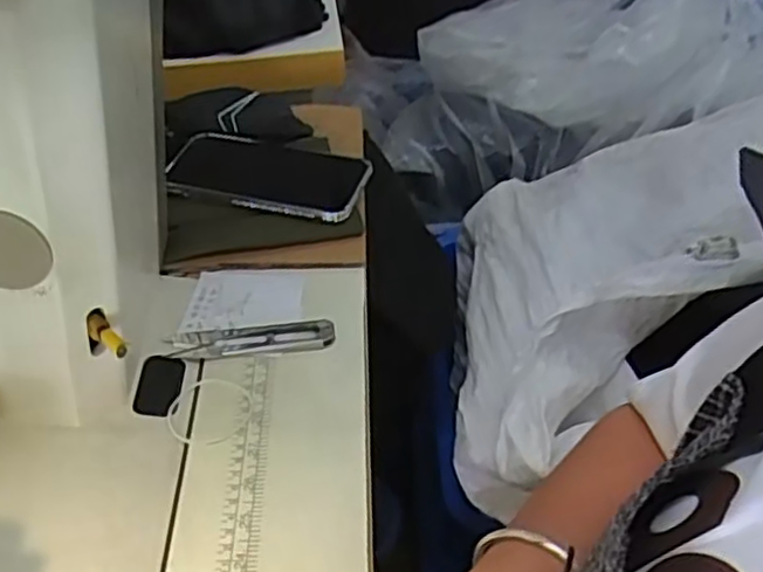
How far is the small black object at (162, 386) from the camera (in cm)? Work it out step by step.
Opposite edges: (166, 355), (151, 417)
True size across the line of sight ≈ 4.2 cm
Apparent size = √((166 - 151)² + (417 - 355)²) = 64 px
Focal length ≈ 760 px
Distance = focal length · true size / apparent size = 760 · 4.2 / 64 = 49.9 cm
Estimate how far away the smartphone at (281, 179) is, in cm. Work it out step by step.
Opposite edges: (172, 157), (362, 194)
True size across the line of sight ≈ 16.0 cm
Apparent size = √((362 - 172)² + (194 - 157)²) = 194 px
Distance = focal length · true size / apparent size = 760 · 16.0 / 194 = 62.7 cm
